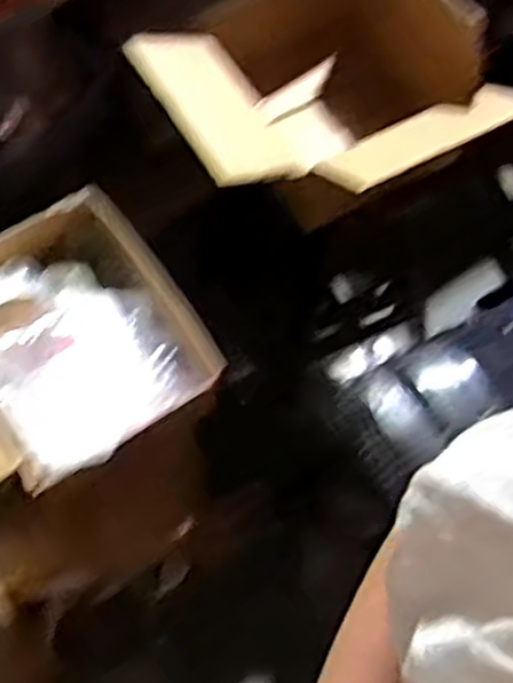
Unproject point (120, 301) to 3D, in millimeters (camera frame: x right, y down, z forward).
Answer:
(-174, -50, 1067)

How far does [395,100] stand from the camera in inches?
47.81

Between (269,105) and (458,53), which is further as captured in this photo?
(269,105)

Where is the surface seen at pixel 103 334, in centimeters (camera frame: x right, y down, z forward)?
(-19.8, -0.8, 107.4)

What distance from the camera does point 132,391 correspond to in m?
1.072

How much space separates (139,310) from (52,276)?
0.410 feet

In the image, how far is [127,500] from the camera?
1.439m

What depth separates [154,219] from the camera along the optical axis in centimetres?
148.8

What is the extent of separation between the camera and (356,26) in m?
1.190

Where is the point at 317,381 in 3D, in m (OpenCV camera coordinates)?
(0.104, 0.072, 1.498)

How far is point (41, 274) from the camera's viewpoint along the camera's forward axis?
3.530 feet

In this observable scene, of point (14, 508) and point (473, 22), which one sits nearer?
point (473, 22)

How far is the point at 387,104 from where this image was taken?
124.1 cm

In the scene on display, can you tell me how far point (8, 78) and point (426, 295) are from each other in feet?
2.513

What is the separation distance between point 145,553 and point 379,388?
2.143 ft

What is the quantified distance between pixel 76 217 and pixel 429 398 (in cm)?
48.7

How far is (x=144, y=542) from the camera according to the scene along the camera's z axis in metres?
1.431

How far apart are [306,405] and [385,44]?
0.646 m

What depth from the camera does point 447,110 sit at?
1.036 metres

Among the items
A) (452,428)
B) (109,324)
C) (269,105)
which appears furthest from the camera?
(269,105)

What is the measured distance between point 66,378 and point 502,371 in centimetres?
53.0

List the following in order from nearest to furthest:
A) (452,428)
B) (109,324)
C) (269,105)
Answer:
(452,428)
(109,324)
(269,105)

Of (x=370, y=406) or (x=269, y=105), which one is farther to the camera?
(x=269, y=105)
